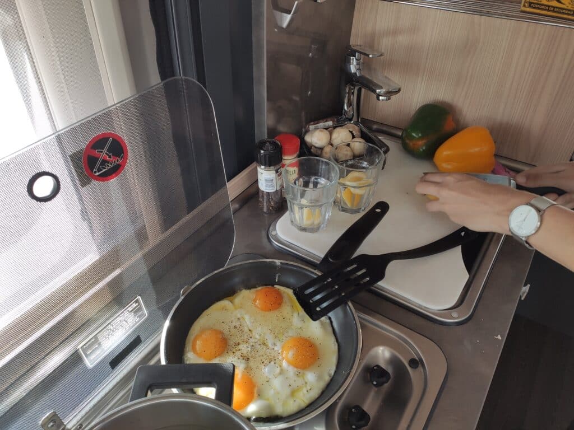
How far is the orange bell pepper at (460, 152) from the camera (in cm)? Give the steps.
Edge pixels: (433, 160), (495, 160)
Actual size ≈ 14.6 cm
Size in pixels = 495 - 433 = 62 px
Focal length ≈ 420 px
Distance from the camera = focal length · actual size / size in pixels = 420 · 14.6 / 62 = 98.9 cm
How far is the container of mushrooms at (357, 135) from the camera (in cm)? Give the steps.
Edge pixels: (303, 132), (389, 150)
Actual size ≈ 21.0 cm
Size in pixels = √((389 - 303)² + (150 - 132)²) = 88 px
Distance from the camera = focal length · actual size / size in pixels = 420 · 21.0 / 88 = 100.2 cm
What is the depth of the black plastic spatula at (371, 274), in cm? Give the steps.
Edge pixels: (304, 311), (465, 227)
Actual size ≈ 29.9 cm
Size in pixels = √((465 - 304)² + (311 - 227)²) = 182 px
Distance from the camera = focal length · actual size / size in pixels = 420 · 29.9 / 182 = 69.0 cm
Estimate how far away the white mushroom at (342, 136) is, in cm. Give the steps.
Edge pixels: (330, 136), (352, 136)
Actual size ≈ 5.2 cm
Size in pixels = 352 - 330 = 22 px
Distance from the camera = focal length · actual size / size in pixels = 420 · 5.2 / 22 = 99.3 cm
